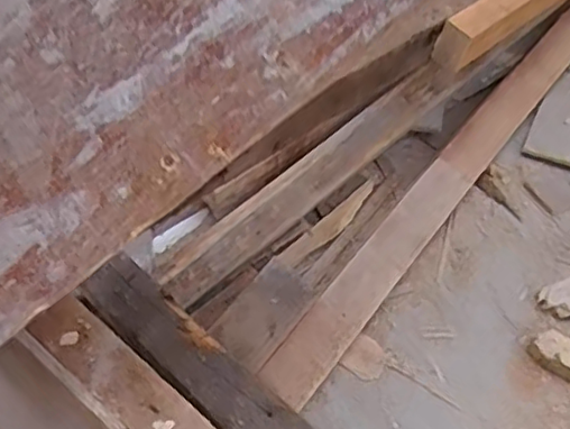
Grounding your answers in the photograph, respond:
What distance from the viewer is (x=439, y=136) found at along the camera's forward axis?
96.9cm

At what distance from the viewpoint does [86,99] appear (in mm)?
283

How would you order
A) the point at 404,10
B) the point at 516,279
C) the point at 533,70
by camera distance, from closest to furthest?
the point at 404,10 → the point at 516,279 → the point at 533,70

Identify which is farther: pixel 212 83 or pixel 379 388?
pixel 379 388

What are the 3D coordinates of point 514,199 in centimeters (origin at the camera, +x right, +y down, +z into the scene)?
(30.7, -2.0, 89.6)

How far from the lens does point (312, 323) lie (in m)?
0.733

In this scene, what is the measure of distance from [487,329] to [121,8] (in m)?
0.623

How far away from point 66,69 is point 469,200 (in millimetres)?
700

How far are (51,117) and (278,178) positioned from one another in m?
0.559

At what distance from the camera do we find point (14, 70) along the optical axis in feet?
0.931

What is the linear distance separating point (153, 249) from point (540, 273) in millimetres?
471

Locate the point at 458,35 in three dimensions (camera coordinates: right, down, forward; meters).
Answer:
(0.196, -0.202, 0.757)

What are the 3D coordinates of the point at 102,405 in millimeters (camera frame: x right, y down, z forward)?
(-103, 109, 390)

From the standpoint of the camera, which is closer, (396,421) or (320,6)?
(320,6)

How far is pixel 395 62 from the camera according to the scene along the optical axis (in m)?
0.709

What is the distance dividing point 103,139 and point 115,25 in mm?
47

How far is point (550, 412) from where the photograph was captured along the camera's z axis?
71.2 cm

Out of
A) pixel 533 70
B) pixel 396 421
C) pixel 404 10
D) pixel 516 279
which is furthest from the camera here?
pixel 533 70

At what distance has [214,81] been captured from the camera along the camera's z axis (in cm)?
27.4

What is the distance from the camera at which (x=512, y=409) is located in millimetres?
718

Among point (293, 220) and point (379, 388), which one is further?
point (293, 220)

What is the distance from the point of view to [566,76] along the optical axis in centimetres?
105.0

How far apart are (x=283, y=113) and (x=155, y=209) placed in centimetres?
7.0
